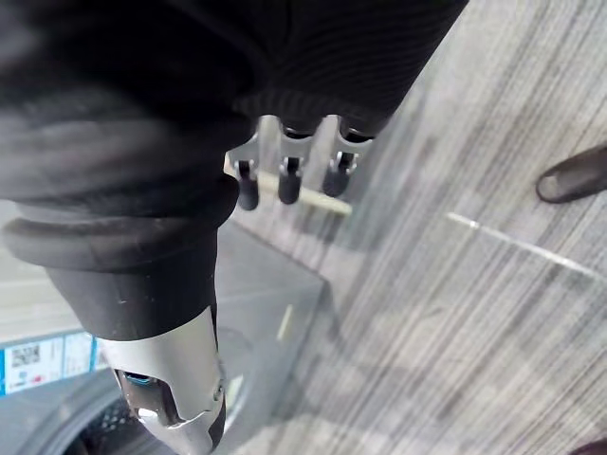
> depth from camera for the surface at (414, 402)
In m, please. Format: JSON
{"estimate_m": 0.646}
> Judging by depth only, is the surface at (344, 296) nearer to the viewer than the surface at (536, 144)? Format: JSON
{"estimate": false}
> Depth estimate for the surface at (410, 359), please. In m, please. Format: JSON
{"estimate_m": 0.647}
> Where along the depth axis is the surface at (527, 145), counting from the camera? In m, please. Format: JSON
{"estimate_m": 0.505}
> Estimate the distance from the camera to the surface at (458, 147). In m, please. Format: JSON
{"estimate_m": 0.568}
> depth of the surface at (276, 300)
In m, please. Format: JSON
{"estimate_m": 0.620}
